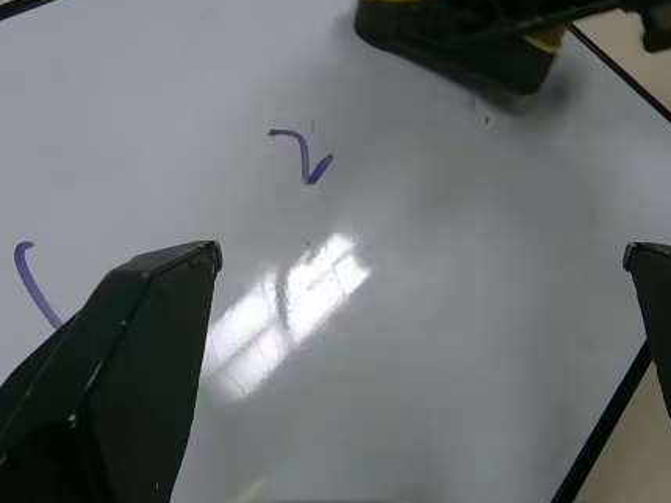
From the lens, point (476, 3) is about 17.1 centimeters away.
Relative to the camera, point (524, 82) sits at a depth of 18.8 centimeters.
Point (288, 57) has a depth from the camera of 19.4 centimeters.
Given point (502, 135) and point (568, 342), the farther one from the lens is point (502, 135).
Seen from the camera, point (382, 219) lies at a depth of 18.0 centimeters.
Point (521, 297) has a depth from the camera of 17.9 centimeters.
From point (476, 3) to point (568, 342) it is 10.1 centimeters.
